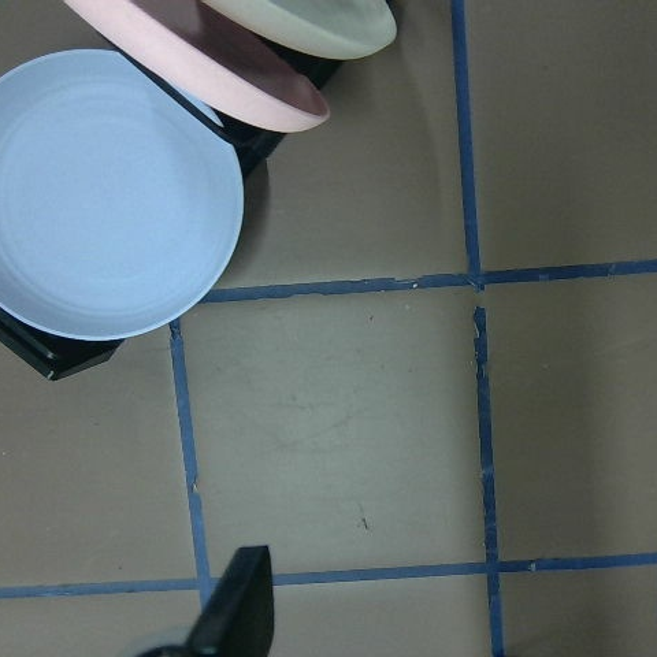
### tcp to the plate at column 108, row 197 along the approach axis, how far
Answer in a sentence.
The axial distance from the jaws to the plate at column 108, row 197 is 323 mm.

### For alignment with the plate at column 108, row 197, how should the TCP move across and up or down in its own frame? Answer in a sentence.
In its own frame, the gripper should go toward the plate at column 108, row 197 by 239 mm to the left and 120 mm up.

